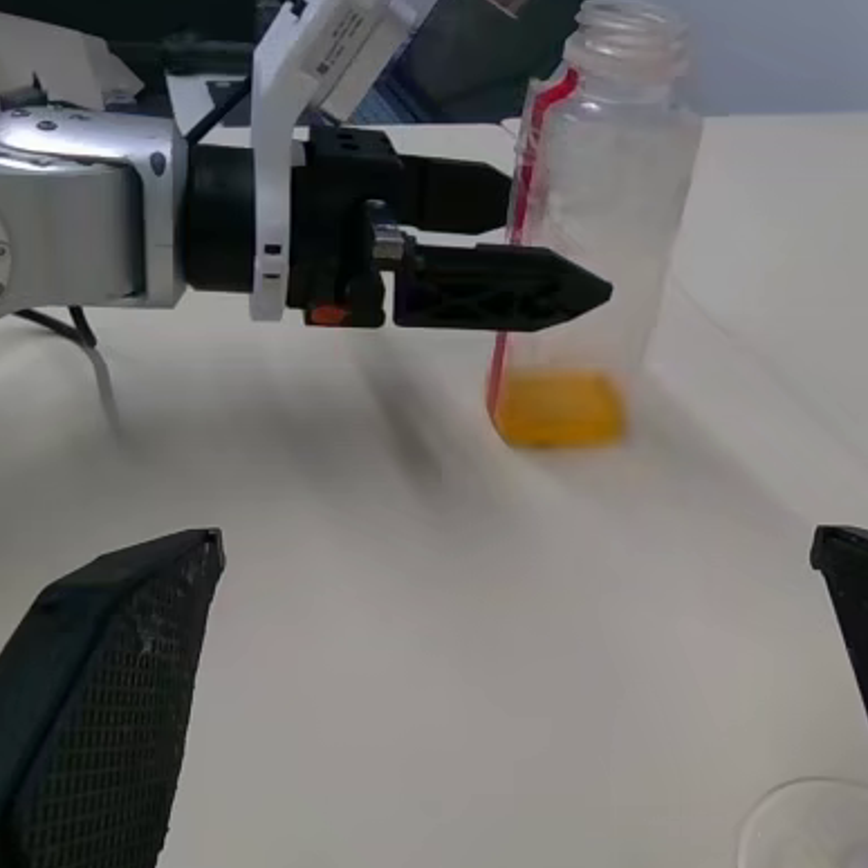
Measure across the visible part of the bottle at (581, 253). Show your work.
Actual size: about 16.5 cm
Edges: (537, 444), (640, 3)
Size in the image = sqrt((640 - 537)^2 + (444 - 3)^2) = 453 px
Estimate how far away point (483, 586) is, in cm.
30.0
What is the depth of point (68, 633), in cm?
7.2
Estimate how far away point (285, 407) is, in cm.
36.2
